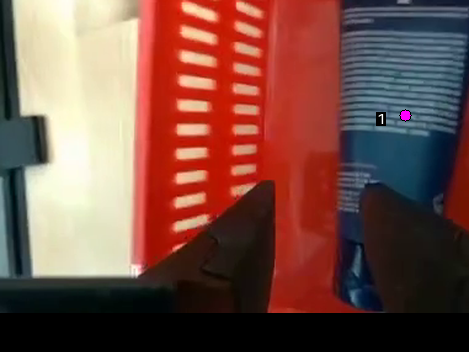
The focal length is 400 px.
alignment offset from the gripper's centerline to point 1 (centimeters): right: 3.2, then up: 1.3
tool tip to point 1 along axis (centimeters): 3.1
